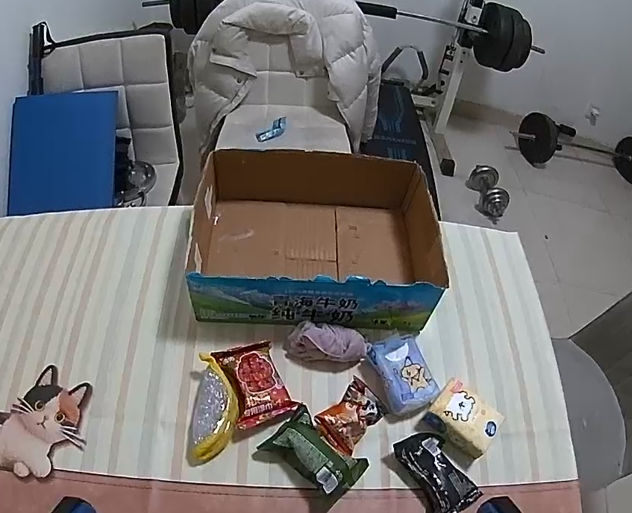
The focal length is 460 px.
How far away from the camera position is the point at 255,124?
4.769 ft

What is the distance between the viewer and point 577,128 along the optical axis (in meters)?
2.412

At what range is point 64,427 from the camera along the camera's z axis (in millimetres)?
505

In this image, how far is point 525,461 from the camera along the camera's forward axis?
1.780ft

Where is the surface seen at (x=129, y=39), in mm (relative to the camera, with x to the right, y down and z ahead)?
(-467, -605, 1060)

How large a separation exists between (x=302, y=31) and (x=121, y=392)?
1.220 m

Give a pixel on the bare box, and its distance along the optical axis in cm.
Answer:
(319,299), 58.9 cm

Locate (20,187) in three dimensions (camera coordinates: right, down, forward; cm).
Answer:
(-74.7, -22.1, 101.1)

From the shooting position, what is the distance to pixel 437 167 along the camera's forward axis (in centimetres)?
208.3

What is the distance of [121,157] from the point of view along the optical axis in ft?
4.038

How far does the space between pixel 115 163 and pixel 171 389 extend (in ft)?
2.779

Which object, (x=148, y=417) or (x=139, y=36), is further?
(x=139, y=36)

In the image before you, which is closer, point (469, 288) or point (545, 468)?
point (545, 468)

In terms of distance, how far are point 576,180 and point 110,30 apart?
235.8cm

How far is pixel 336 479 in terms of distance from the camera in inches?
18.51

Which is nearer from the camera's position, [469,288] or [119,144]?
[469,288]

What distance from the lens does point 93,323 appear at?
2.008 ft

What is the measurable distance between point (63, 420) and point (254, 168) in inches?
18.61
